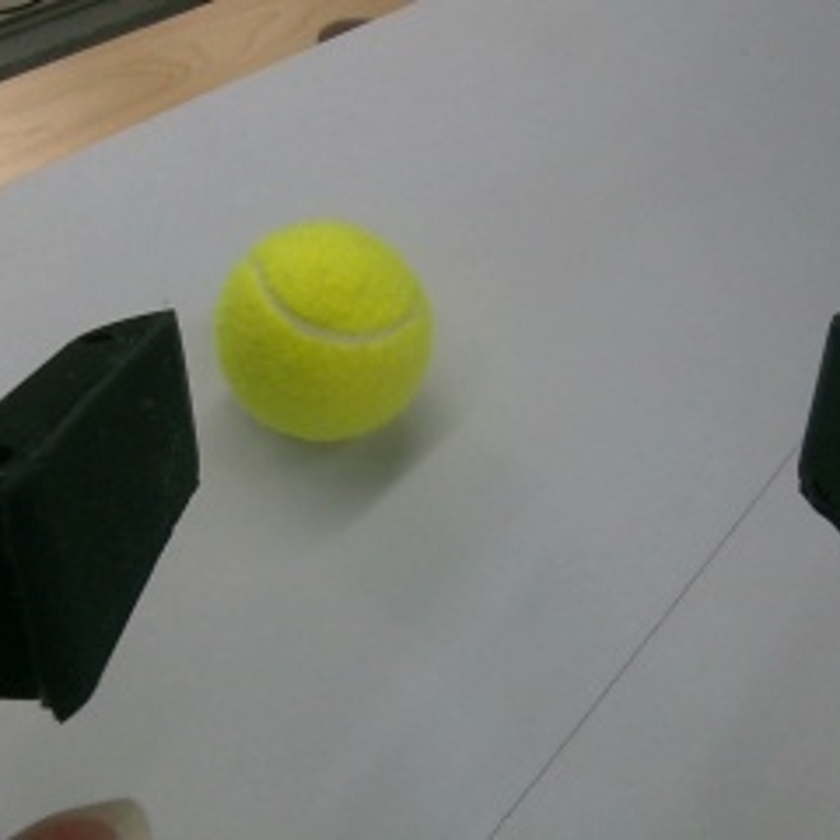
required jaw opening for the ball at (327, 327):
63 millimeters
